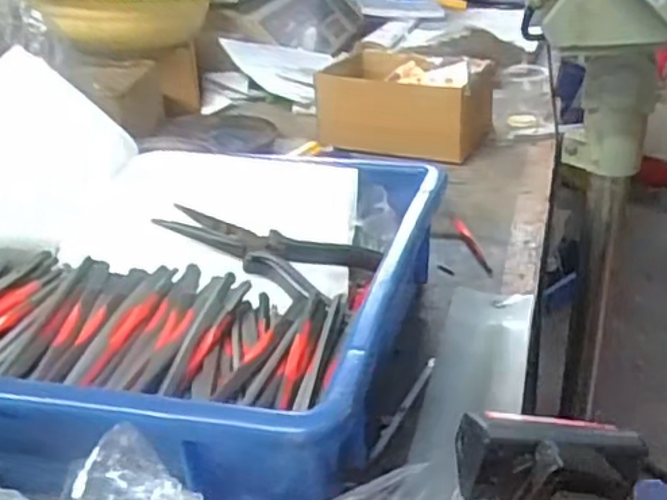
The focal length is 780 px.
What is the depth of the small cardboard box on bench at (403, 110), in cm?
76.0
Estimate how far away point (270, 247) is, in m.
0.471
